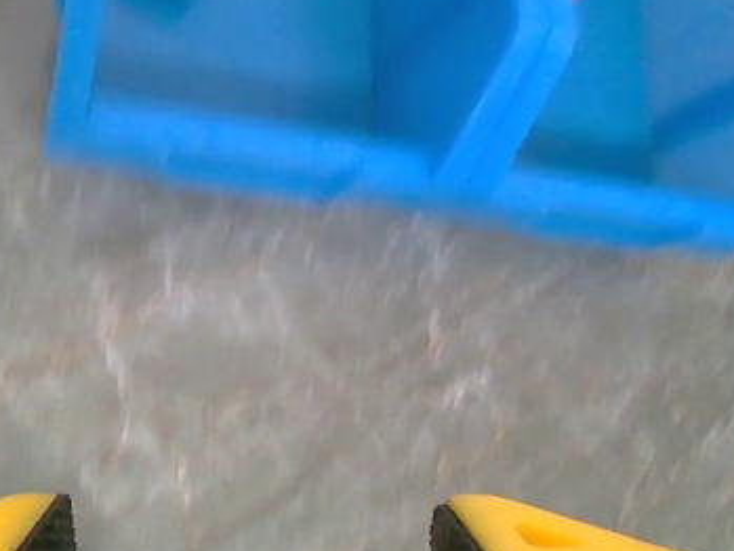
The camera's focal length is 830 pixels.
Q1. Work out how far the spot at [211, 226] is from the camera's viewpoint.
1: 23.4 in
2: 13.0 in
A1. 2: 13.0 in

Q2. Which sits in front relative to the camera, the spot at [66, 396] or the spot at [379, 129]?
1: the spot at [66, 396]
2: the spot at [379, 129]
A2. 1: the spot at [66, 396]

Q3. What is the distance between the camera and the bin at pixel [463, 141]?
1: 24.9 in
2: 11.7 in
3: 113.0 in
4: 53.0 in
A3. 2: 11.7 in

